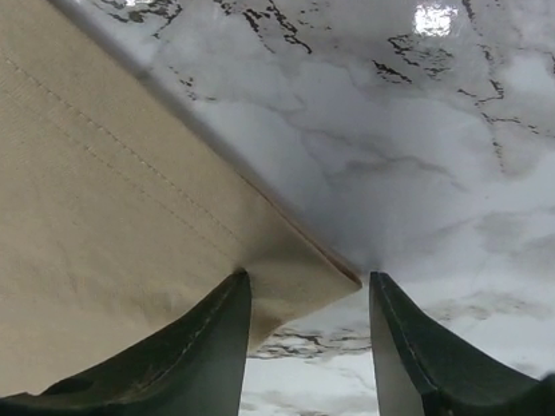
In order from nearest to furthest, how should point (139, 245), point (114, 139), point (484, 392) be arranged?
1. point (484, 392)
2. point (114, 139)
3. point (139, 245)

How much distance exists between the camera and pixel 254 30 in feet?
0.34

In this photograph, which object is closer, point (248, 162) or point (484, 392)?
point (484, 392)

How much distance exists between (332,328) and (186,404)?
0.09 meters

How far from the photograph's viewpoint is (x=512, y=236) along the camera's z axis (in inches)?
5.43

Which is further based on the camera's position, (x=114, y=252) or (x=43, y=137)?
(x=114, y=252)

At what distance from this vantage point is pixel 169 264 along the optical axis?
0.15 metres

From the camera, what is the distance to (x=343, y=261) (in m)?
0.15

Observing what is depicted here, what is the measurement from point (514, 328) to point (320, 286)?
0.225 ft

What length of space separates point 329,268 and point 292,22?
6.9 centimetres

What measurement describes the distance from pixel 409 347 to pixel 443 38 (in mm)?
61

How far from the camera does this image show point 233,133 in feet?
0.40

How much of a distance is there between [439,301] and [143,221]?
0.09 m

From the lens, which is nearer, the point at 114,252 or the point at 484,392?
the point at 484,392

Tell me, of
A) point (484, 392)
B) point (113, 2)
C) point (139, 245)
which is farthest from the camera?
point (139, 245)

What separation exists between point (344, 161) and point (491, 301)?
0.07m

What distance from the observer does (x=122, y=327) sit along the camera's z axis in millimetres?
168

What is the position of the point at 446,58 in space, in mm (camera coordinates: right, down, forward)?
(35, -31, 106)

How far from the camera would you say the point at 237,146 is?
12.2 centimetres

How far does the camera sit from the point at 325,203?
0.13 m

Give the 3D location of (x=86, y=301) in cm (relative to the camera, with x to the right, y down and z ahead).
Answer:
(-5.6, 2.8, 16.1)

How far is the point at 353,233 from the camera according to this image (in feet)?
0.46

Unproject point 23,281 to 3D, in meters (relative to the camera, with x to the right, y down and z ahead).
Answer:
(-0.072, 0.021, 0.156)
